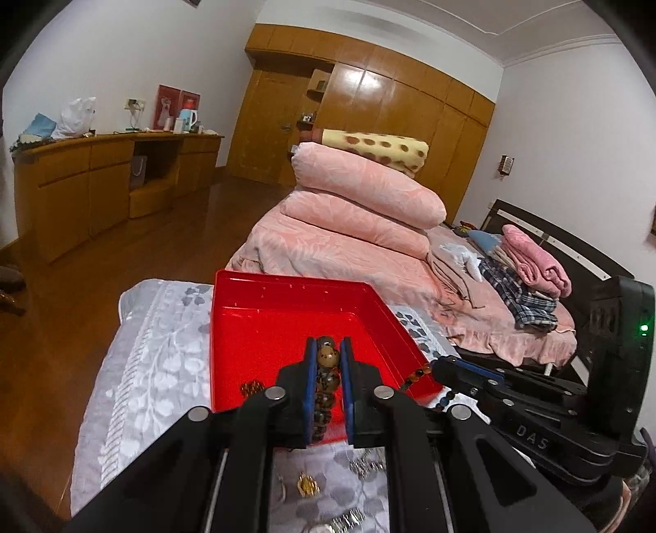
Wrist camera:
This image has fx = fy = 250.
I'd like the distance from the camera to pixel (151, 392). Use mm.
197 mm
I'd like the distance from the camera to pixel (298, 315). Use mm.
400 mm
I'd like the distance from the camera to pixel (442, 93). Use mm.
2455 mm
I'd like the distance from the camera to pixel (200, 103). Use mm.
2086 mm
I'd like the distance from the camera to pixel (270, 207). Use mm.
2532 mm
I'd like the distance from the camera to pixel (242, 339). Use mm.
320 mm
